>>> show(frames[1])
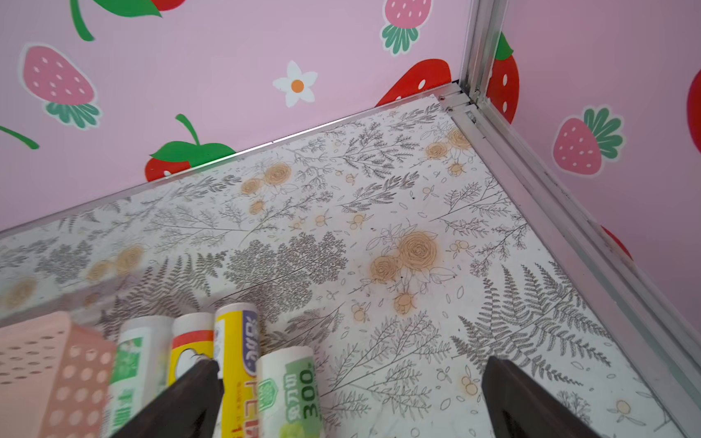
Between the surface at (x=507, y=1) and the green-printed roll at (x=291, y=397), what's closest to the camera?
Of the surface at (x=507, y=1) and the green-printed roll at (x=291, y=397), the camera is closer to the green-printed roll at (x=291, y=397).
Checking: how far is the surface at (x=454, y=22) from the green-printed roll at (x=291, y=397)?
The distance separating the surface at (x=454, y=22) and the green-printed roll at (x=291, y=397) is roughly 46.8 cm.
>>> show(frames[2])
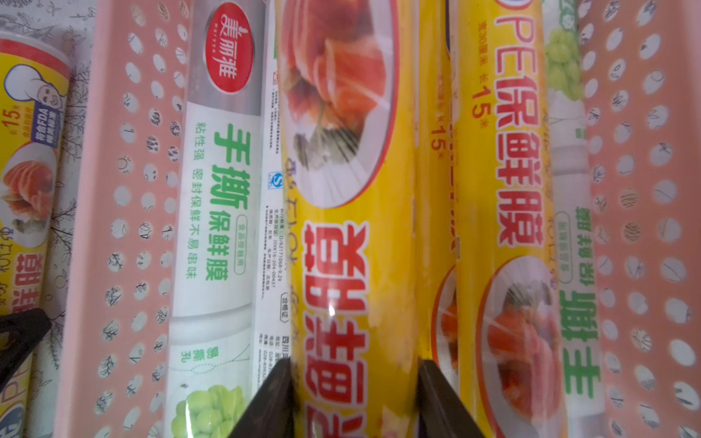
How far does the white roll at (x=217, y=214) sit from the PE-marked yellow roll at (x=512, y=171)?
The vector from the PE-marked yellow roll at (x=512, y=171) to the white roll at (x=217, y=214) has a length of 14.5 cm.
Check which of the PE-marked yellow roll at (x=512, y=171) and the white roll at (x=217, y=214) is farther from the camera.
In this photo, of the PE-marked yellow roll at (x=512, y=171) and the white roll at (x=217, y=214), the more distant one is the white roll.
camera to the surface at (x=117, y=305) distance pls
Looking through the camera, the surface at (x=117, y=305) is about 13.1 cm away.
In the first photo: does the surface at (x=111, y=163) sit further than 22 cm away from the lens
yes
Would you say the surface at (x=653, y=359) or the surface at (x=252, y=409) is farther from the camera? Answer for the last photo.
Depth comparison of the surface at (x=653, y=359) and the surface at (x=252, y=409): the farther is the surface at (x=653, y=359).
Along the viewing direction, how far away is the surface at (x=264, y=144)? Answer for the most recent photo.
Relative to the camera, the surface at (x=264, y=144) sits at a depth of 15.8 cm.
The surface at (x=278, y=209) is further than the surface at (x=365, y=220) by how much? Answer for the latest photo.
The front-to-back separation from the surface at (x=365, y=220) back to the surface at (x=278, y=209) is 7.4 cm.
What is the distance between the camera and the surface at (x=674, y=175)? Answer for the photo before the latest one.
The surface at (x=674, y=175) is at a depth of 23.5 cm.
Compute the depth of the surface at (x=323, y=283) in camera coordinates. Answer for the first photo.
Measured from the camera, the surface at (x=323, y=283) is 29.8 cm away.
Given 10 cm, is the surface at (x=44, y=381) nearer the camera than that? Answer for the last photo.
no
